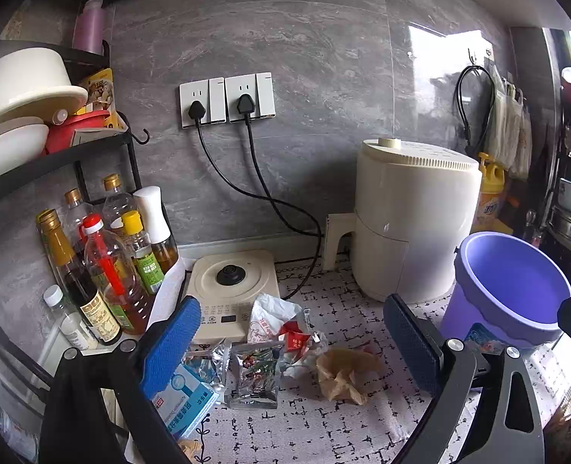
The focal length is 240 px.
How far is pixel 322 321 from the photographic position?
359mm

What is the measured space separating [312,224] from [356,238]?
0.141 m

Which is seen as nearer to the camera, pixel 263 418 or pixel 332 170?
pixel 263 418

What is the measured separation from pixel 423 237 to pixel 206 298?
36.3 centimetres

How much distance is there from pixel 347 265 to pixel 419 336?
42.2 centimetres

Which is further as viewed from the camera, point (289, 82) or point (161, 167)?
point (161, 167)

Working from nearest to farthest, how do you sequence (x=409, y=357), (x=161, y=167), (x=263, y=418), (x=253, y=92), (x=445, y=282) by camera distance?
(x=409, y=357)
(x=263, y=418)
(x=445, y=282)
(x=253, y=92)
(x=161, y=167)

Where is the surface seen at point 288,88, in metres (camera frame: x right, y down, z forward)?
(0.005, -0.268, 0.381)

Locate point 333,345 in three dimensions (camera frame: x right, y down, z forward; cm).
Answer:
(7.1, 17.0, 31.5)

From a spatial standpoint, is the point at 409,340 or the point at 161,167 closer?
the point at 409,340

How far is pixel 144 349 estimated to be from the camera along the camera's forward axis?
0.215 ft

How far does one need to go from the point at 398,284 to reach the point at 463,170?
202 mm

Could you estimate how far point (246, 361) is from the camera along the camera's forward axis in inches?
10.75

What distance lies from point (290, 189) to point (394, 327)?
40.8cm

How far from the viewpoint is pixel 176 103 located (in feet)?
1.178

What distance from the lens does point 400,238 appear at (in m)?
0.305

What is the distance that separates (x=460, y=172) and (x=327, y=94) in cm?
28.5

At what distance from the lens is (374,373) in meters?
0.262

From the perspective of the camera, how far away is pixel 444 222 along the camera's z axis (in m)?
0.278

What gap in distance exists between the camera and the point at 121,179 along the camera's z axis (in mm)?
398

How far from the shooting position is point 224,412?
0.225m

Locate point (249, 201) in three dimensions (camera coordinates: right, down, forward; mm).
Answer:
(-74, -62, 476)

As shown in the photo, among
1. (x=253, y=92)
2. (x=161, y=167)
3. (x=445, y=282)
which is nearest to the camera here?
(x=445, y=282)
